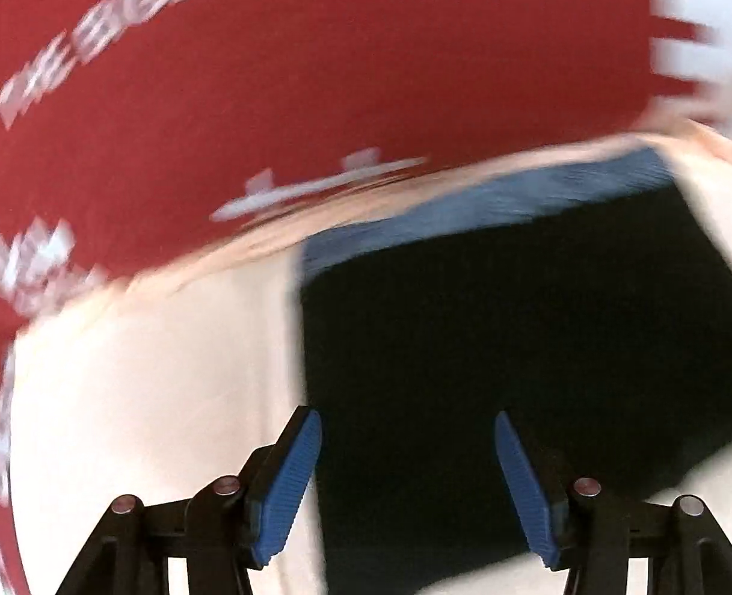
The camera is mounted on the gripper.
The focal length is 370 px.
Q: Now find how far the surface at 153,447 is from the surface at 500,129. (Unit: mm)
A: around 387 mm
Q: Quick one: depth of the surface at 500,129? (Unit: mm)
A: around 237 mm
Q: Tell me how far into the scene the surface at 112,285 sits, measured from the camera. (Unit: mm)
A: around 348 mm
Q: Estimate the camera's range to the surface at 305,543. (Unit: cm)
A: around 21.7 cm
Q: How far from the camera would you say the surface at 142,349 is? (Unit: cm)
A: around 32.5 cm
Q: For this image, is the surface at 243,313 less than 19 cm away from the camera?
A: no
